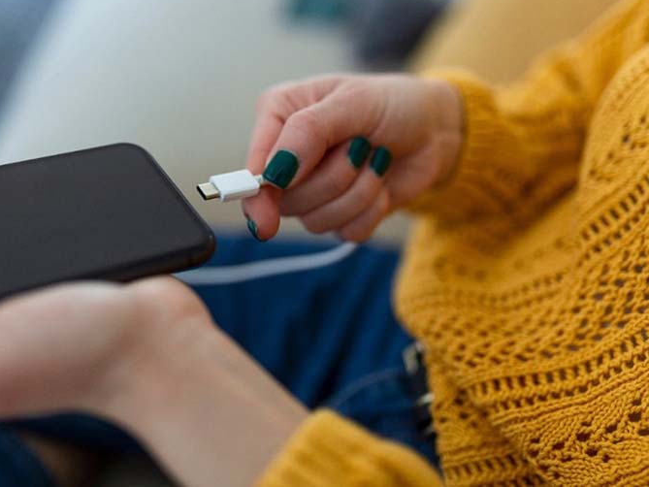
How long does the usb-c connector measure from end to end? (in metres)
It's 0.030 m long.
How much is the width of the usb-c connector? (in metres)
Roughly 0.013 m.
